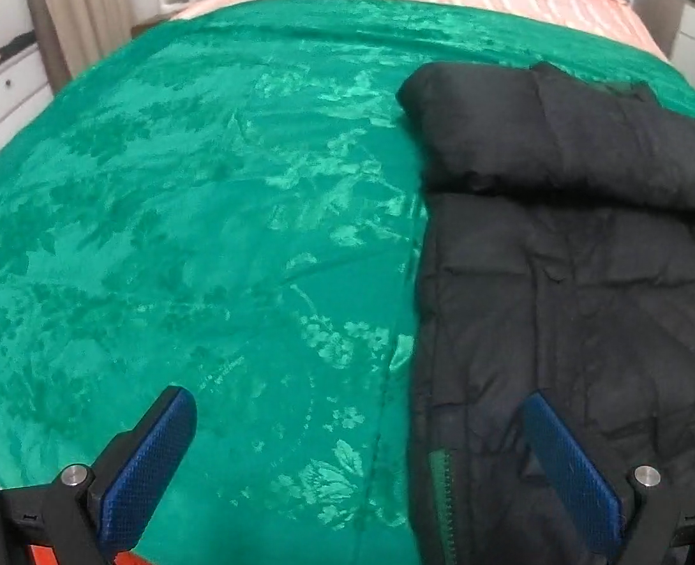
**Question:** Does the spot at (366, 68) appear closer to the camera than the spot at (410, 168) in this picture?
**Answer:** no

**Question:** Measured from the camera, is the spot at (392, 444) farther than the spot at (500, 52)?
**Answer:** no

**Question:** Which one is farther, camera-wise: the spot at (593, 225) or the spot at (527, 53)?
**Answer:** Of the spot at (593, 225) and the spot at (527, 53), the one with the larger depth is the spot at (527, 53).

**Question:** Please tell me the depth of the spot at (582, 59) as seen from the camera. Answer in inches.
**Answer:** In this image, the depth of the spot at (582, 59) is roughly 24.5 inches.

